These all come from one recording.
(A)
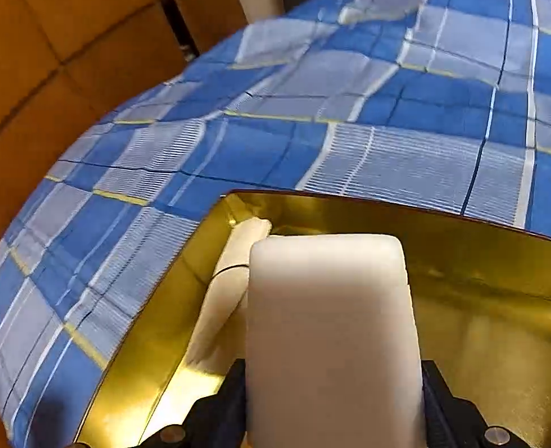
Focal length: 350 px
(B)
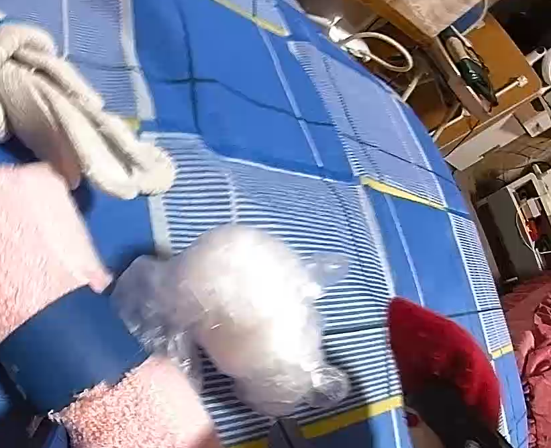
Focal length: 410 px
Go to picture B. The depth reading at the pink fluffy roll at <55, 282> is 11 centimeters.
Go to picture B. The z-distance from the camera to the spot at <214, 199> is 21 centimeters.
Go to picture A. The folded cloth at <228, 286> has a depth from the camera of 21 centimeters.
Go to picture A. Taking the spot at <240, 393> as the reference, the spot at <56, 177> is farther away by 52 centimeters.
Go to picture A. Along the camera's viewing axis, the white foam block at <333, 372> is 10 centimeters out.
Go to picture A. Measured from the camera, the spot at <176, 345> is 22 centimeters away.
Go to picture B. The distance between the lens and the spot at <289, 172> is 26 centimeters.
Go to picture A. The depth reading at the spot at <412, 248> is 20 centimeters.
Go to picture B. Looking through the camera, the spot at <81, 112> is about 14 centimeters away.
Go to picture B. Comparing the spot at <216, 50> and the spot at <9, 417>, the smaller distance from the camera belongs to the spot at <9, 417>.
